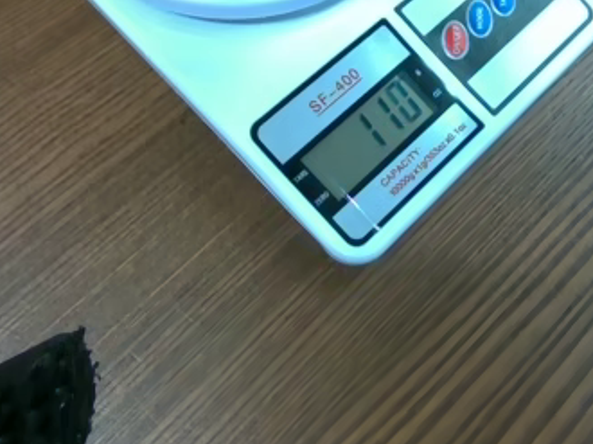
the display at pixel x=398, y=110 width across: 2 centimeters
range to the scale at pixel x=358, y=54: 21 centimeters
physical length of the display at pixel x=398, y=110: 5 centimeters
